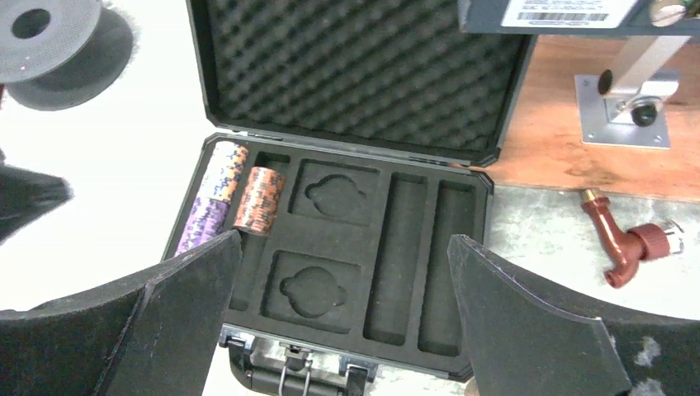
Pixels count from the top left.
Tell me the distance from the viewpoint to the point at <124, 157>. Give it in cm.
48.3 cm
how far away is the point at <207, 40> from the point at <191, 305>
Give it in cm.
35.6 cm
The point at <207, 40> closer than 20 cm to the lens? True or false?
false
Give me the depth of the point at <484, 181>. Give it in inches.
15.0 in
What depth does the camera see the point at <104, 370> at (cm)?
7.1 cm
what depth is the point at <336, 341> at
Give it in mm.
334 mm
